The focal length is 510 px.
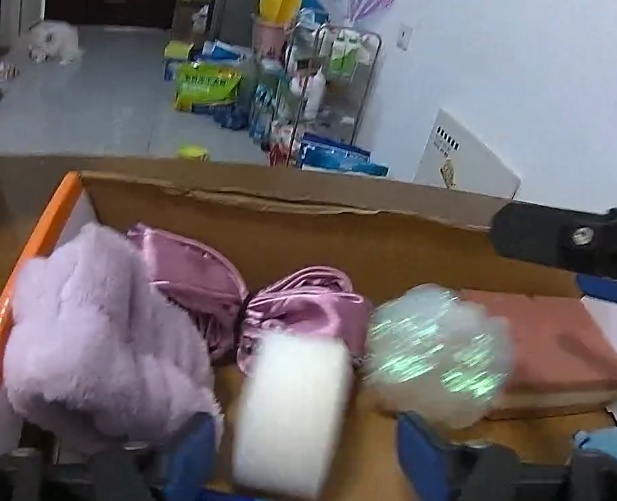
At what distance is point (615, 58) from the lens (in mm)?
794

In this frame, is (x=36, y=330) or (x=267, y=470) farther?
(x=267, y=470)

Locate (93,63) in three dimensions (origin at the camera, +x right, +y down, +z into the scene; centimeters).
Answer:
(-142.6, -128.4, 302.1)

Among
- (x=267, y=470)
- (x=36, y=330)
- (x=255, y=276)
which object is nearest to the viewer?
(x=36, y=330)

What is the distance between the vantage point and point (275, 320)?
222mm

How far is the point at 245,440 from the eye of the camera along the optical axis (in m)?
0.153

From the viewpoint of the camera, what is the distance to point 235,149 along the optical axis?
224.8 cm

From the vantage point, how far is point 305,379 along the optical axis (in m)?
0.161

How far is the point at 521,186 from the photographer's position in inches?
41.89

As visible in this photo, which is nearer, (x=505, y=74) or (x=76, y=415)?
(x=76, y=415)

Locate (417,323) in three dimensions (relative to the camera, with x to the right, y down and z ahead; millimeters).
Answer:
(47, 31, 215)

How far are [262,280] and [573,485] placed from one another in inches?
7.73

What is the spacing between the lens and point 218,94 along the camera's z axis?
8.147ft

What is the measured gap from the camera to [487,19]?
1187 millimetres

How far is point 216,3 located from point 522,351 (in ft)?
9.212

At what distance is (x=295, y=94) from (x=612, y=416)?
6.132ft

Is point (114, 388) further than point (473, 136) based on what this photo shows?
No

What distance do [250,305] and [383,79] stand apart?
1.698 m

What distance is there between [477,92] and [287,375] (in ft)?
4.091

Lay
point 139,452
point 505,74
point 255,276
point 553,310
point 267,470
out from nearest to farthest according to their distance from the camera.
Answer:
point 139,452 → point 267,470 → point 255,276 → point 553,310 → point 505,74

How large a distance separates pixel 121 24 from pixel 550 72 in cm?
395.8

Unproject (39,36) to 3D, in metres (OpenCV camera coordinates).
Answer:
(-1.823, -1.513, 2.896)

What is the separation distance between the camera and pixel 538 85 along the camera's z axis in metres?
1.011
